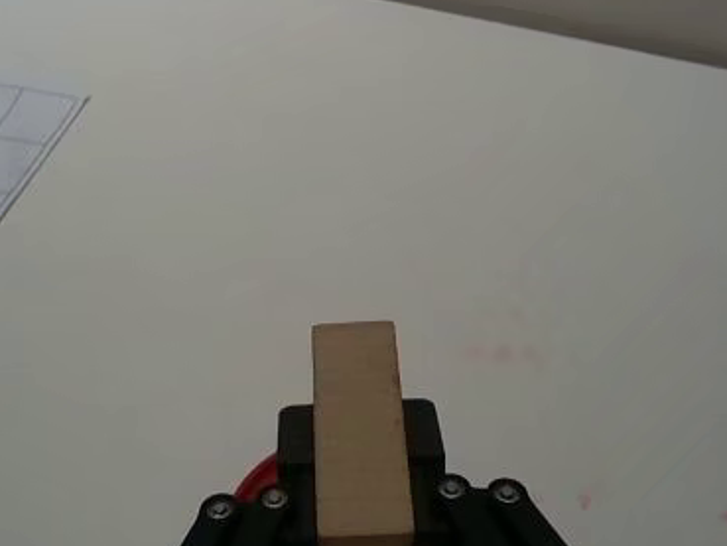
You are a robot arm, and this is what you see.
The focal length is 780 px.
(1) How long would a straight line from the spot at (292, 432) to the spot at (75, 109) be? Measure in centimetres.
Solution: 22.2cm
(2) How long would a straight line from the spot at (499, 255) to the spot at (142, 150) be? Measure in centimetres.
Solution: 14.9cm
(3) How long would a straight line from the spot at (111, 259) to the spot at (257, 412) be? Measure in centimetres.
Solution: 8.5cm
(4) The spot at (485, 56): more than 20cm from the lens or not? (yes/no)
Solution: yes
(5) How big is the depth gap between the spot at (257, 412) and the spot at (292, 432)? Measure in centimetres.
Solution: 8.2cm
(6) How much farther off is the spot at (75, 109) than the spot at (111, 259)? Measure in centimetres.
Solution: 4.5cm
